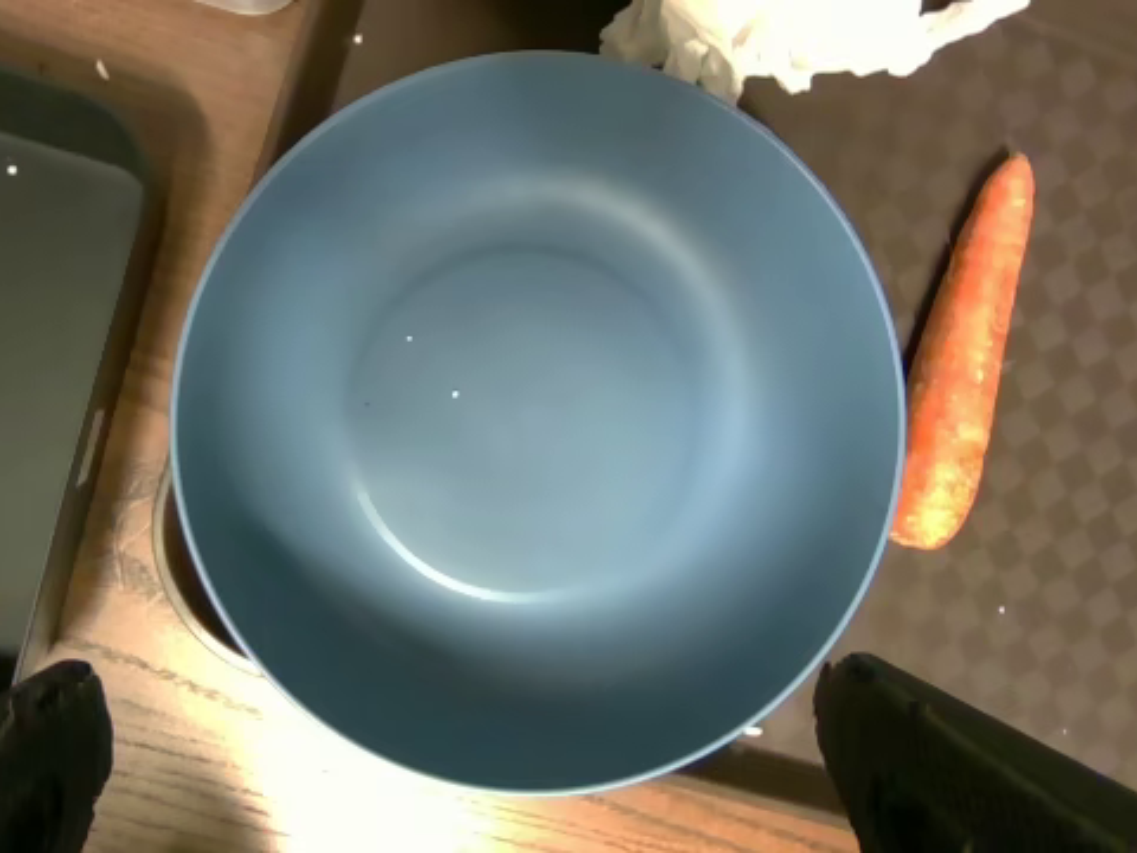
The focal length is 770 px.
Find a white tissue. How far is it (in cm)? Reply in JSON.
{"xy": [718, 43], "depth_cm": 23.4}
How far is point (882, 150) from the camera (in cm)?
26.2
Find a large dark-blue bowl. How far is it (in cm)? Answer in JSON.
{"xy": [538, 401], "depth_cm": 25.2}
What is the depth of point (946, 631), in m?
0.273
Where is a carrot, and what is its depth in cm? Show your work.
Location: (955, 377)
Opposite edges: (923, 549), (995, 172)
Apparent size = √((995 - 923)² + (549 - 172)²) = 384 px
Physical size ≈ 12.8 cm
Distance = focal length · physical size / apparent size = 770 · 12.8 / 384 = 25.7 cm
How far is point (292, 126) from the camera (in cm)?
24.0
